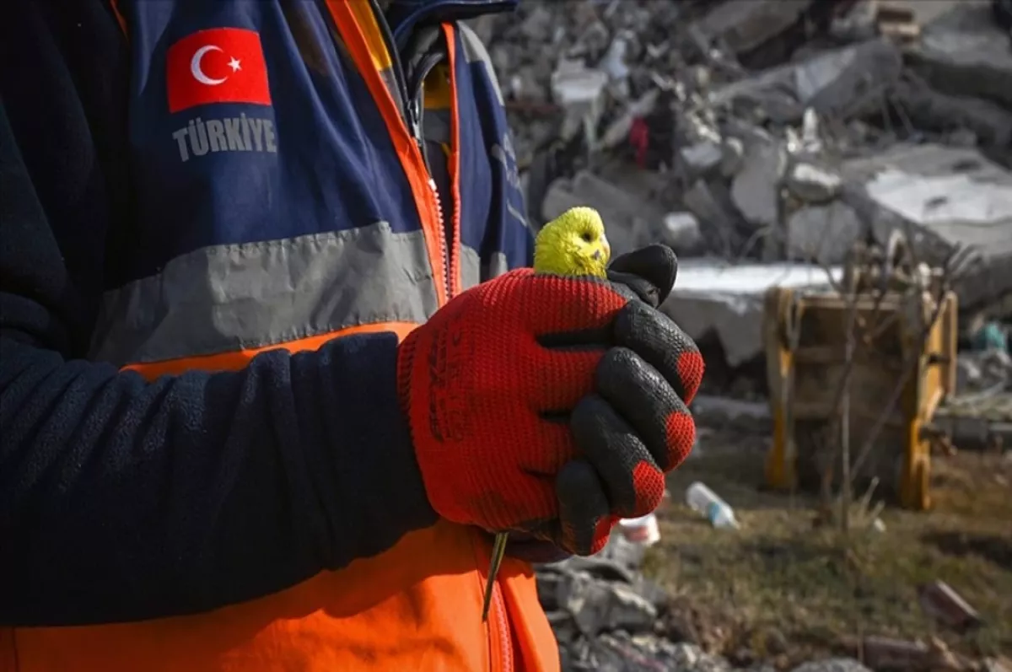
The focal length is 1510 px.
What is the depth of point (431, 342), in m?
0.677
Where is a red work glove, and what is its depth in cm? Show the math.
Position in the image: (552, 400)
Edges: (422, 476), (680, 331)
Size in the image = √((680 − 422)² + (476 − 331)²) = 296 px
Actual size ≈ 13.0 cm
Depth = focal length × actual size ÷ size in the image = 1510 × 13.0 ÷ 296 = 66.3 cm
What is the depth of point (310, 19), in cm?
81.0
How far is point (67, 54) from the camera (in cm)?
73.5
